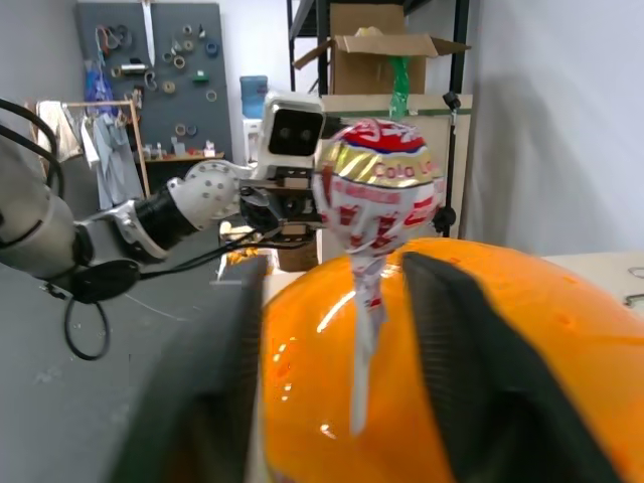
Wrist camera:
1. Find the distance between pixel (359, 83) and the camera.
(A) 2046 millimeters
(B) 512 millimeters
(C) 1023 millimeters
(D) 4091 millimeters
(C)
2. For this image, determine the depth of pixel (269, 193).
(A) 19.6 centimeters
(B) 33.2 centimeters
(B)
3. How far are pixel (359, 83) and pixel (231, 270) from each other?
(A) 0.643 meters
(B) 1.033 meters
(B)
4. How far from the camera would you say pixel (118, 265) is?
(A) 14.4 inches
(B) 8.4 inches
(A)
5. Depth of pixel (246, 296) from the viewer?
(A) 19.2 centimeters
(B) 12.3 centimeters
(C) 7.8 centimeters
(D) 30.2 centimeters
(C)
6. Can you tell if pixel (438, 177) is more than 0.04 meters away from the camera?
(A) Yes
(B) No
(A)
